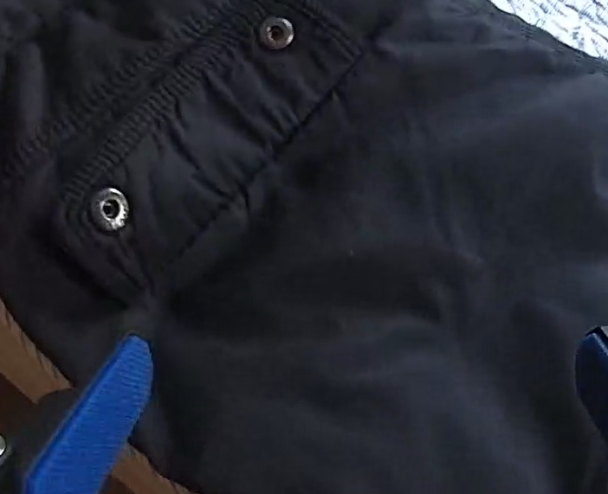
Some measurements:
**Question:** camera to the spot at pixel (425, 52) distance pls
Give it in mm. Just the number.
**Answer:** 171

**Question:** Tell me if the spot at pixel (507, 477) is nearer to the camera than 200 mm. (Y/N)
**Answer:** Y

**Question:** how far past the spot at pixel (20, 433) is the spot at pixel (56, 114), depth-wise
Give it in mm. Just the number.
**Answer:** 80

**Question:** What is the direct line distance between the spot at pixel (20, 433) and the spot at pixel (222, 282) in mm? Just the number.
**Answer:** 86

